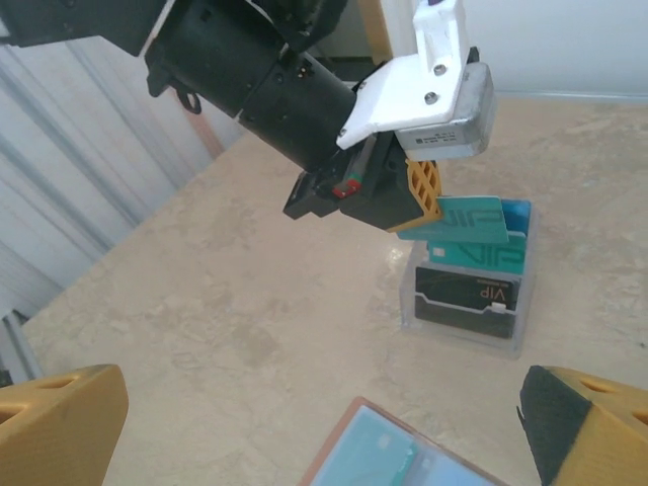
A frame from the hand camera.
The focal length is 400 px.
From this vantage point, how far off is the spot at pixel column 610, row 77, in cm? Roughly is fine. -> 58 centimeters.
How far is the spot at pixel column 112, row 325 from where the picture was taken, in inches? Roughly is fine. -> 22 inches.
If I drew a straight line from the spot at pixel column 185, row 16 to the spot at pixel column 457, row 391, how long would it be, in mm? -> 331 millimeters.
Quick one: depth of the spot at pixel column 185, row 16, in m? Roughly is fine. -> 0.19 meters.
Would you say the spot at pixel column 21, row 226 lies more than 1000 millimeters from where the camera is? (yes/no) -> No.
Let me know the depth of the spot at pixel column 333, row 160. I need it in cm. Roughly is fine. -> 23 centimeters.
